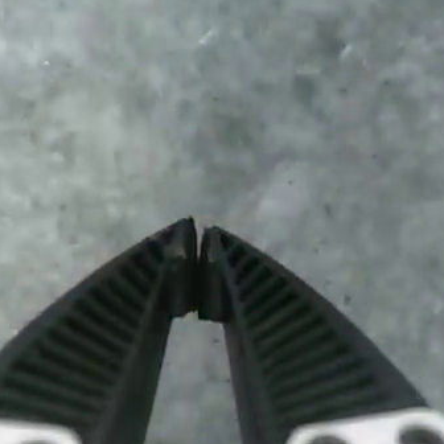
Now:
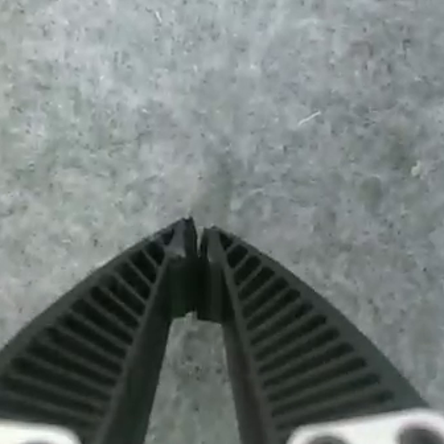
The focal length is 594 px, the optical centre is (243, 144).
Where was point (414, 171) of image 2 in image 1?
[345, 56]
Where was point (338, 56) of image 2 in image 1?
out of view
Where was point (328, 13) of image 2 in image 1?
out of view
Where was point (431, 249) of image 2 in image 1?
[377, 134]
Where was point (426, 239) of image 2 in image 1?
[370, 126]
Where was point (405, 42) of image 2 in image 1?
out of view
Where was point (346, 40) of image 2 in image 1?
out of view
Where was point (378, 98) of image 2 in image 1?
out of view
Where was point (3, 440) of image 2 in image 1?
on the gripper
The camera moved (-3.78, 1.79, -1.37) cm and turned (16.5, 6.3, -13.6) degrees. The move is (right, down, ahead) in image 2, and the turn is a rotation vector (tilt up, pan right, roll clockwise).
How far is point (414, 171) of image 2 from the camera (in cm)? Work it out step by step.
Match in image 1: (345, 56)
Lens distortion: small
Corrected for the turn = (345, 56) rotated by (-16.5, -6.3, 13.6) degrees = (277, 245)
Disparity in x = 277 - 414 = -137 px
Pixels from centre = 277 - 243 = 34 px
Depth = (focal length * move right - pixels from centre * move ahead) / disparity = (594 * (-3.78) - 34 * (-1.37)) / (-137) = (-2245.32 - (-46.58)) / (-137) = -2198.74 / (-137) = 16.0 cm
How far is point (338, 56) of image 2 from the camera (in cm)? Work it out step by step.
Match in image 1: out of view, so can't triangulate
Estimated depth ≈ 16.3 cm
